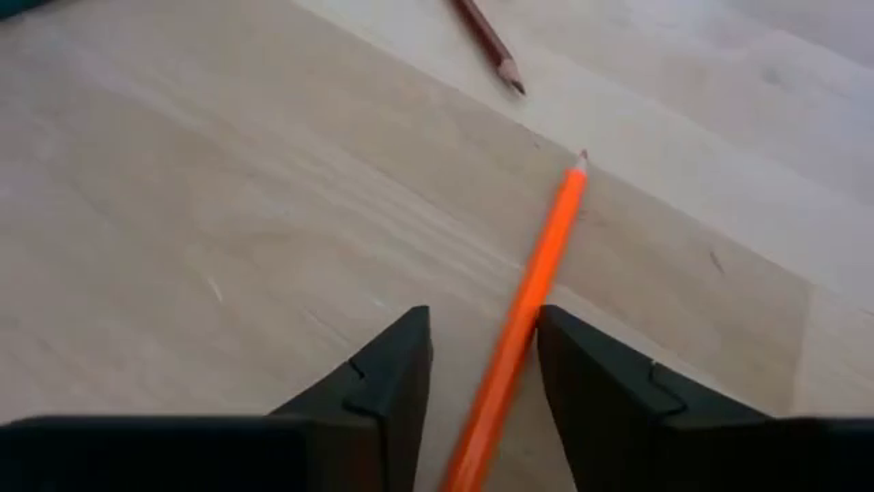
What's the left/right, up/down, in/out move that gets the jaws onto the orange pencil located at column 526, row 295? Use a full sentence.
To bring the fingertips to the orange pencil located at column 526, row 295, the gripper must move 0.8 cm to the right, 1.2 cm up and 0.9 cm back.
